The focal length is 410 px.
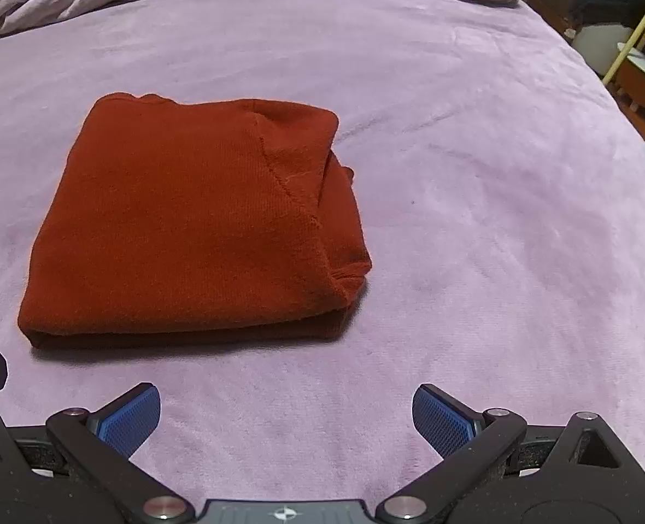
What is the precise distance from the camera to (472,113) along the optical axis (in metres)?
0.42

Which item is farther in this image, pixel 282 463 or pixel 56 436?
pixel 282 463

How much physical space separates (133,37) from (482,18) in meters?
0.63

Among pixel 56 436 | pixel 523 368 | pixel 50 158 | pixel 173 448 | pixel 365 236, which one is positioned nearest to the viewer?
pixel 56 436

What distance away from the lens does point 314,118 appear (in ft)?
1.11

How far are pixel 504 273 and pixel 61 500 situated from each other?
30.4cm

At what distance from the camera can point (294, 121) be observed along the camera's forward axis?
1.102 feet

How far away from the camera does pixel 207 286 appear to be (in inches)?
9.13

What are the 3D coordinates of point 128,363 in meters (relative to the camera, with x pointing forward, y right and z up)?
(0.233, -0.123, -0.064)

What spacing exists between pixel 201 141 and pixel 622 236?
1.286 feet

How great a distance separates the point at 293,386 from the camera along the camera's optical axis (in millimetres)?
233

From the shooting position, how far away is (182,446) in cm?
20.5

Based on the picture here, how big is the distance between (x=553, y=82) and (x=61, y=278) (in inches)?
25.42

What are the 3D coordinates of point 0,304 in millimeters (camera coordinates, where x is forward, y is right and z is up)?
(256, -263, -30)

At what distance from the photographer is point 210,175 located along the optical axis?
0.885 ft

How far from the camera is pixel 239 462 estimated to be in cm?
20.2

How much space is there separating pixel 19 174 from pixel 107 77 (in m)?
0.20

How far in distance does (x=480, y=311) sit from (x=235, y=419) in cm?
17.8

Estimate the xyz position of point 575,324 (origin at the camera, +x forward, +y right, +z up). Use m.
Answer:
(0.259, 0.190, -0.042)

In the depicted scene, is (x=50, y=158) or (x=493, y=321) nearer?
(x=493, y=321)

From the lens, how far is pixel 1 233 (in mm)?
303

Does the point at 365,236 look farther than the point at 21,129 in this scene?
No

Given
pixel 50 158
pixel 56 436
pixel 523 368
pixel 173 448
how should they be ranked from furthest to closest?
pixel 50 158 → pixel 523 368 → pixel 173 448 → pixel 56 436
